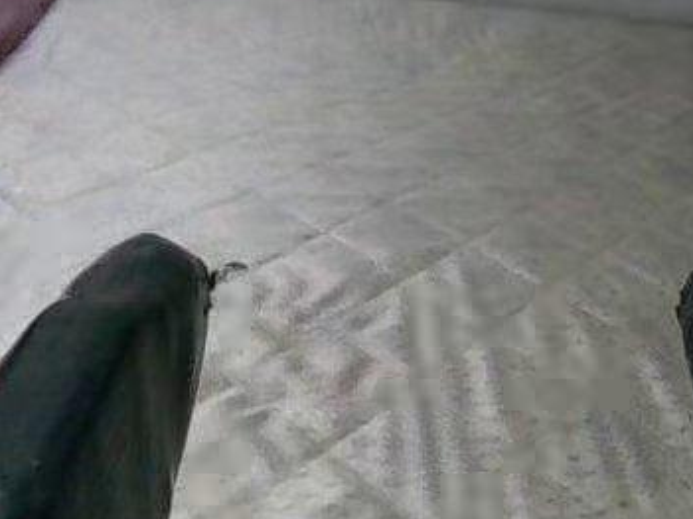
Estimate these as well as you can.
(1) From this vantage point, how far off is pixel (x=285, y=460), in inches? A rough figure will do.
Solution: 22 in
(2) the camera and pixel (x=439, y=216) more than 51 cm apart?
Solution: Yes
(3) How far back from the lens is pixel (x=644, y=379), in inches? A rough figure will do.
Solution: 26 in
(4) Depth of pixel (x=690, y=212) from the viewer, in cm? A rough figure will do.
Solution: 89 cm
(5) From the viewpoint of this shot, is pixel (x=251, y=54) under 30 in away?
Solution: No
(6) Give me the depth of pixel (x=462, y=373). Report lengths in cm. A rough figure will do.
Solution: 64 cm
